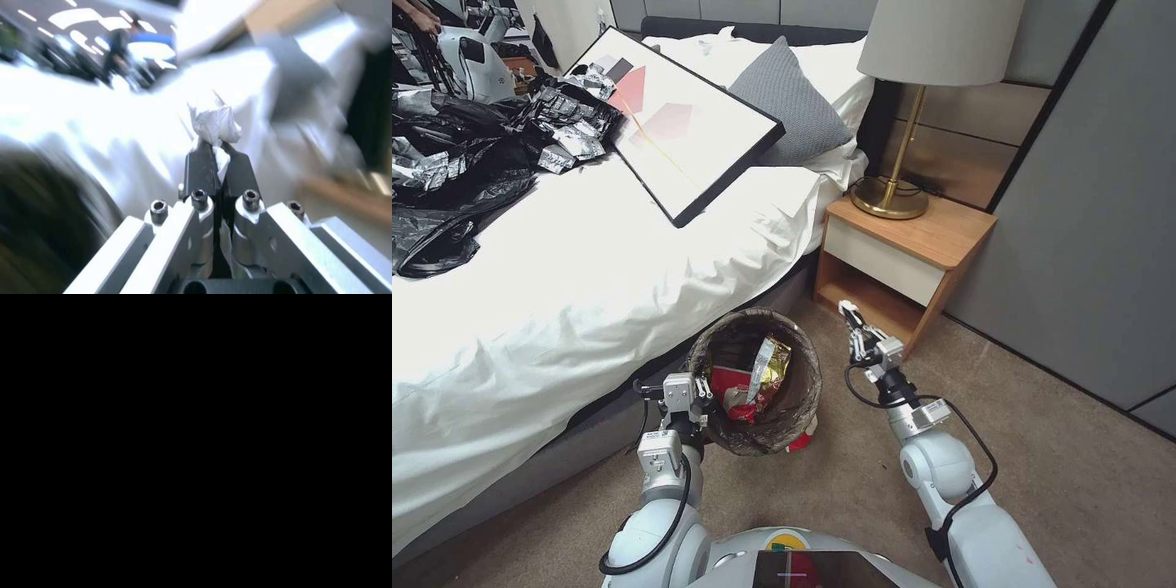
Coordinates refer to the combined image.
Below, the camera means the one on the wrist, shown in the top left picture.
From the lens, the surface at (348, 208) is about 39 cm away.
